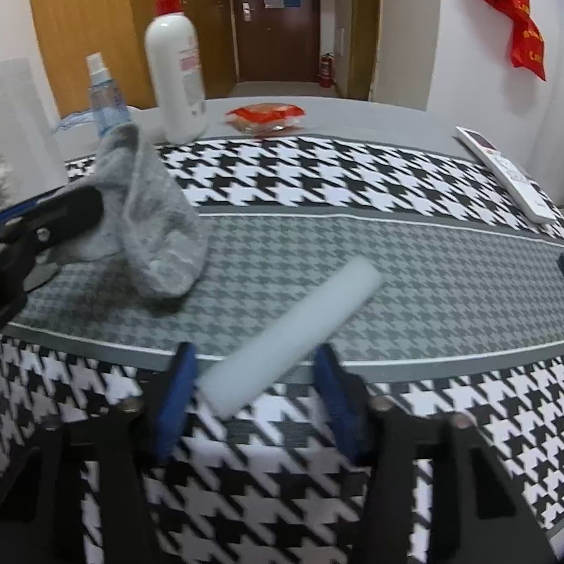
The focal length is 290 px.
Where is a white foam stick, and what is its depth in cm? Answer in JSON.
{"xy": [240, 377], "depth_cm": 11.4}
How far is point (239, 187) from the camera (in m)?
0.21
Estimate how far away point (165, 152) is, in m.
0.27
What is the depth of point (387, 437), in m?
0.06
